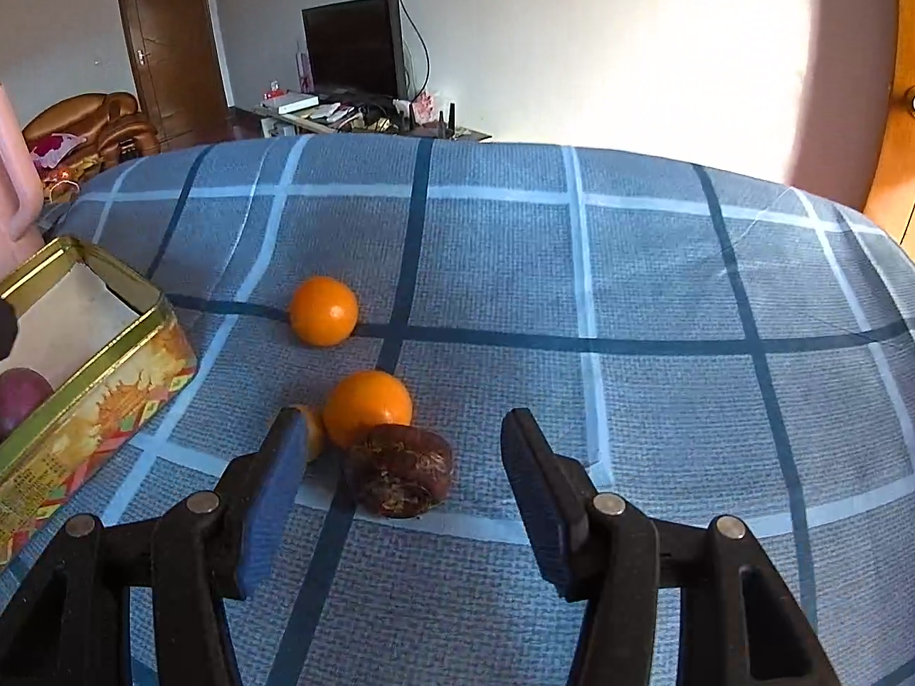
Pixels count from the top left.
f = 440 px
Q1. the depth at the dark brown fruit seen at (398,467)? Answer in metres. Round it. Leave out the unit.
A1. 0.14

Q2. Any idea how wide the dark brown fruit seen at (398,467) is? Answer in metres. Round it. Leave out the unit.
A2. 0.04

